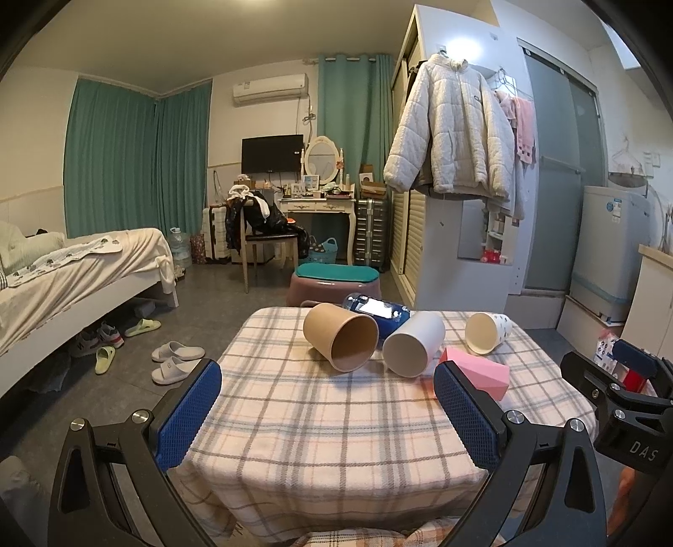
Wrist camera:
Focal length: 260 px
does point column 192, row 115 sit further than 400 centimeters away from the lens no
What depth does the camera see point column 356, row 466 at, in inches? about 8.4 inches
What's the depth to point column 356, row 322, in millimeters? about 401 millimeters
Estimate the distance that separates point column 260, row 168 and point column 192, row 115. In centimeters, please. about 147.7 centimeters
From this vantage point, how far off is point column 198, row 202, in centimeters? about 300.5 centimeters
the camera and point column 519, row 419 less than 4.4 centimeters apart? no
